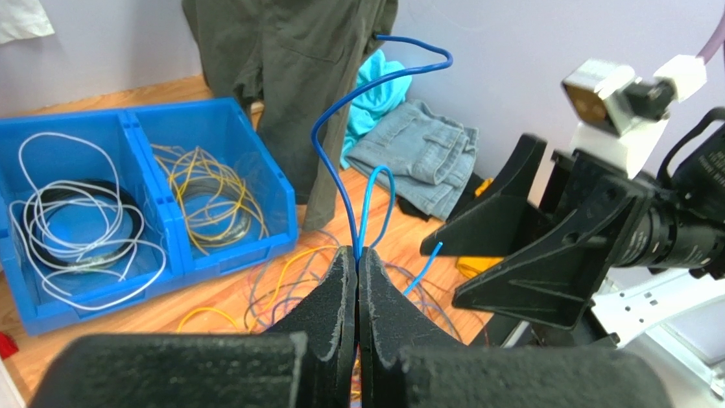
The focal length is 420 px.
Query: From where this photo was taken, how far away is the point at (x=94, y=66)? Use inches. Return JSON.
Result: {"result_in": 26.5}
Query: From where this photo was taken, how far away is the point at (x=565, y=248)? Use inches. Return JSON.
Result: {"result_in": 9.6}
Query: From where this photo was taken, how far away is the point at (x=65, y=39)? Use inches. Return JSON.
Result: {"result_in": 24.3}
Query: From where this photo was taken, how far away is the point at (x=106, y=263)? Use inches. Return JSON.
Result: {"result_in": 19.7}
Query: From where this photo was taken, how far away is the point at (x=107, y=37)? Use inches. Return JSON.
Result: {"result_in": 26.0}
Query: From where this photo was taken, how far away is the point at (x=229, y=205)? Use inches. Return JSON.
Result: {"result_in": 24.7}
